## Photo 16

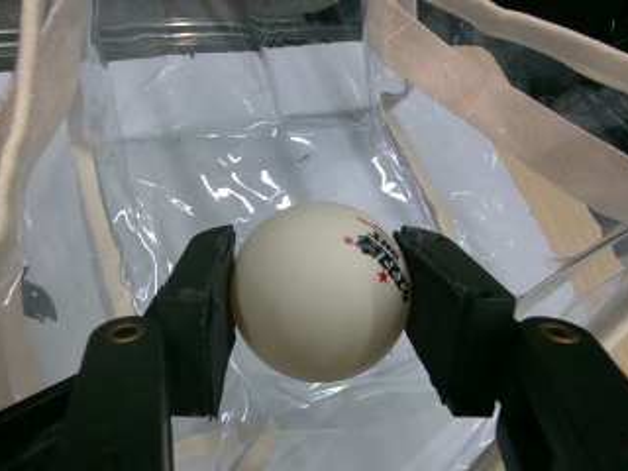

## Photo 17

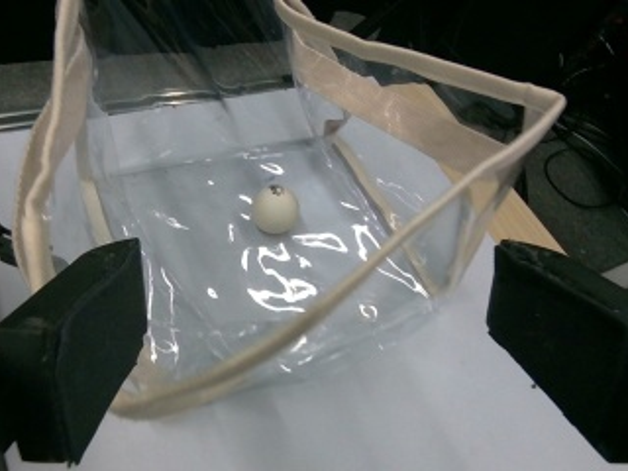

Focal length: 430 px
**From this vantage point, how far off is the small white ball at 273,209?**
0.356 m

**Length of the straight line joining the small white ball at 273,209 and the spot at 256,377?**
0.135 m

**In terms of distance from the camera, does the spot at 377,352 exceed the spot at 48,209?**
yes

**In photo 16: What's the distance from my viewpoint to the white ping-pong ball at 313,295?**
0.080 m

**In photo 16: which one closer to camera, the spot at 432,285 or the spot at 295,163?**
the spot at 432,285

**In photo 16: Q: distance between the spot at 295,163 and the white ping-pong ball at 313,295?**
0.254 m

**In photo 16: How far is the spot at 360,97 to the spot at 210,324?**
0.329 m

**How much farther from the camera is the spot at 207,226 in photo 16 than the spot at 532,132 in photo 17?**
0.090 m

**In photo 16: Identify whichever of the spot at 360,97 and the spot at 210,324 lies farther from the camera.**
the spot at 360,97

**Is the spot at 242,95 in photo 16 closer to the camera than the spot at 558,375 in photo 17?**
no

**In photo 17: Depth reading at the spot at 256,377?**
0.300 m

